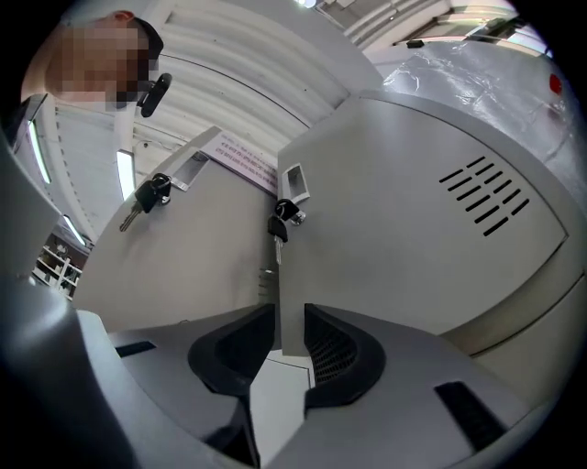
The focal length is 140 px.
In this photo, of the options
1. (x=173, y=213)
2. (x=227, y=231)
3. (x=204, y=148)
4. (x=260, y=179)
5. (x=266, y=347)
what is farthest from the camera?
(x=260, y=179)

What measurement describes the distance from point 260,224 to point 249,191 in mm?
69

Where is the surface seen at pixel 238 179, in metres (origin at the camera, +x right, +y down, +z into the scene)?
(-0.096, -0.101, 0.231)

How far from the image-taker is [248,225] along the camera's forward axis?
0.20 meters

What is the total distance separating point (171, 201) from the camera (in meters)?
0.13

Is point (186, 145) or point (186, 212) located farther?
point (186, 145)

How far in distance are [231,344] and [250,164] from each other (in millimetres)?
318

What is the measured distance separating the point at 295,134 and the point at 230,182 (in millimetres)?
1289

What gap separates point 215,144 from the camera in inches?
8.96

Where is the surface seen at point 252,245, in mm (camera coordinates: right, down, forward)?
(-55, 14, 188)

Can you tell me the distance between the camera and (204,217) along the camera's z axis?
157 mm

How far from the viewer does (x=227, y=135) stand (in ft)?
0.91

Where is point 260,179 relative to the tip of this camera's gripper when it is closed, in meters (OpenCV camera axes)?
(-0.059, -0.169, 0.169)

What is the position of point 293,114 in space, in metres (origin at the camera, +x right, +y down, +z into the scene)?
(0.014, -1.076, 1.009)

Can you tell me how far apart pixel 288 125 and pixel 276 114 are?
0.14 m

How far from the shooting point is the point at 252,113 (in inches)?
37.76

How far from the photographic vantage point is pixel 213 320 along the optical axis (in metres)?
0.07

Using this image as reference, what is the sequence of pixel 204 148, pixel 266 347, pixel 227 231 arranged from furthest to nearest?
pixel 204 148 > pixel 227 231 > pixel 266 347

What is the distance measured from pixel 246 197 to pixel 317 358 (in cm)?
23.1

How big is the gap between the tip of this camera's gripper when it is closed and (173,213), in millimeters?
151

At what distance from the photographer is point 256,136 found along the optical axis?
1.13 m

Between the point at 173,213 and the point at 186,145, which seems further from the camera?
the point at 186,145

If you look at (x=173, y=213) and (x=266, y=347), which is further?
(x=173, y=213)

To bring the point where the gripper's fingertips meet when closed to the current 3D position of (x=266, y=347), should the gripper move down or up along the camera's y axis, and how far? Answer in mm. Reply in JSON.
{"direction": "down", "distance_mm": 30}

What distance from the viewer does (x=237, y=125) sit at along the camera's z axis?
102.8 centimetres

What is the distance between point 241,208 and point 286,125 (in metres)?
1.31
